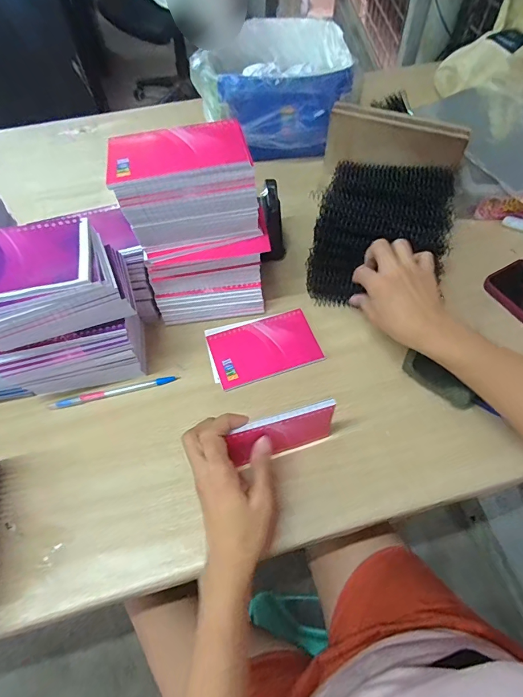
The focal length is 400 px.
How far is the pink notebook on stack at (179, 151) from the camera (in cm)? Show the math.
Edges: (106, 168), (246, 142)
Physical size across the line of sight ~ 13.4 cm
Apparent size = sqrt((246 - 106)**2 + (168 - 142)**2) = 142 px
Distance = focal length * physical size / apparent size = 400 * 13.4 / 142 = 37.7 cm
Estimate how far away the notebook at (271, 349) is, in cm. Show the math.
Edges: (210, 365), (315, 338)
Physical size across the line of sight ~ 13.3 cm
Apparent size = sqrt((315 - 210)**2 + (365 - 338)**2) = 108 px
Distance = focal length * physical size / apparent size = 400 * 13.3 / 108 = 49.3 cm
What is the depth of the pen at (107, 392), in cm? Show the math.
Edges: (50, 406), (177, 377)
Physical size across the line of sight ~ 15.2 cm
Apparent size = sqrt((177 - 50)**2 + (406 - 377)**2) = 130 px
Distance = focal length * physical size / apparent size = 400 * 15.2 / 130 = 46.8 cm
